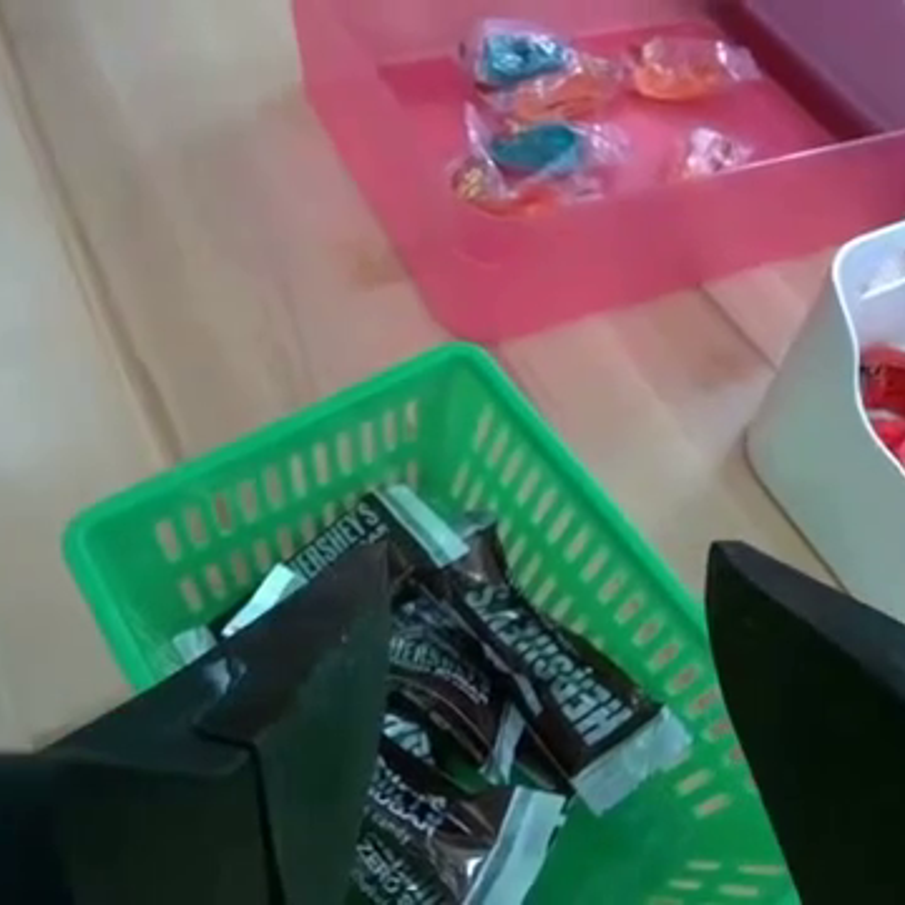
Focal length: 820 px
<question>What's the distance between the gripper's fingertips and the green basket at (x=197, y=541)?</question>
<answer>12.5 cm</answer>
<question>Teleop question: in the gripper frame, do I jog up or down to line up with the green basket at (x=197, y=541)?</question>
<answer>down</answer>
